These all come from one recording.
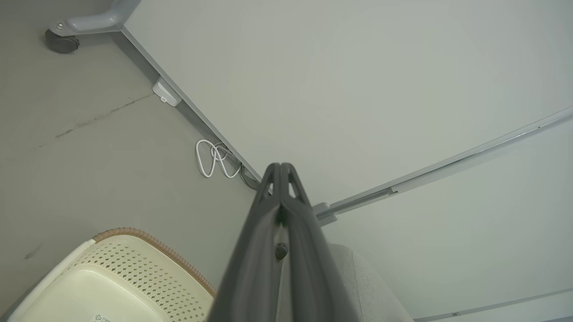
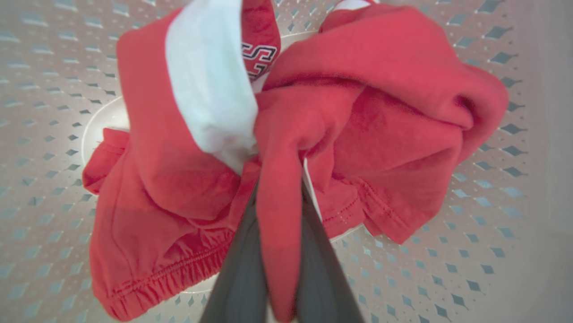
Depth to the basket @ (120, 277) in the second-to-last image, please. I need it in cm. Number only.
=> 39.5
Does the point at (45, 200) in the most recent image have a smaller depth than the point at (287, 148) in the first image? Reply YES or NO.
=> YES.
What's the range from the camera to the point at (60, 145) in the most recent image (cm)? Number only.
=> 12.7
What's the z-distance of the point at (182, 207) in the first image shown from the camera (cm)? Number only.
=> 61.9
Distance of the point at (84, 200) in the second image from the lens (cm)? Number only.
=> 14.8
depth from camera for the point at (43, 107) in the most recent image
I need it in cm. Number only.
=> 10.8
